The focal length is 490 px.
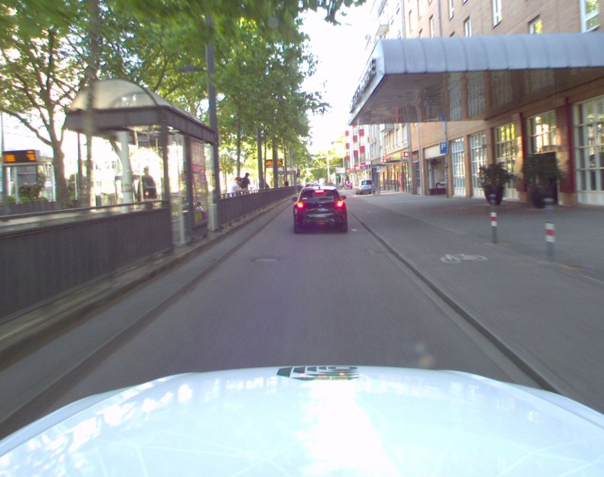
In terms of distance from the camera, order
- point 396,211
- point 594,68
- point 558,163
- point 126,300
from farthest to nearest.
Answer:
point 396,211 > point 558,163 > point 594,68 > point 126,300

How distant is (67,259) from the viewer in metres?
5.18

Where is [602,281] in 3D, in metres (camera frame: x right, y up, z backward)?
(4.08, -0.55, -6.68)

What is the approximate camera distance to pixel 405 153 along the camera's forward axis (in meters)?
46.0

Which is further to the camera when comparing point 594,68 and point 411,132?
point 411,132

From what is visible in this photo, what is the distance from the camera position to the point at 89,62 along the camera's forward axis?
6513 mm

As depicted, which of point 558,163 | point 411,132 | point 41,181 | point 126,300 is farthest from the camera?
point 41,181

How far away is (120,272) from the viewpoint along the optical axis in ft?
21.3

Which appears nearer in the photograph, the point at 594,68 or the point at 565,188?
the point at 594,68

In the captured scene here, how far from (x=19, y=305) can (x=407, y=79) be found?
1250 cm

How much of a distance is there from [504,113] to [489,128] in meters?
2.18

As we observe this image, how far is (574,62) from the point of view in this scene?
1357cm

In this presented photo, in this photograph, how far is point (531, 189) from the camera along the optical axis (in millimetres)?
17905

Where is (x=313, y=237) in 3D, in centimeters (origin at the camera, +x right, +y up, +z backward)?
(38, 7, -1450)

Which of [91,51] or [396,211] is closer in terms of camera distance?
[91,51]

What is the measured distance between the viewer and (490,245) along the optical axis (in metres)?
10.5

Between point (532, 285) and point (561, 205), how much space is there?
47.7 ft

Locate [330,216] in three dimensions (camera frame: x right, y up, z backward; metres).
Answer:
(0.88, 0.69, -14.53)

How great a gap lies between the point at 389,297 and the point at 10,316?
178 inches

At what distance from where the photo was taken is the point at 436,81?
1478 cm

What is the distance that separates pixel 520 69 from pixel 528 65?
0.24 metres

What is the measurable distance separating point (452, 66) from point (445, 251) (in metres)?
6.37

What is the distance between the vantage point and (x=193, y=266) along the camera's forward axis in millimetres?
8924
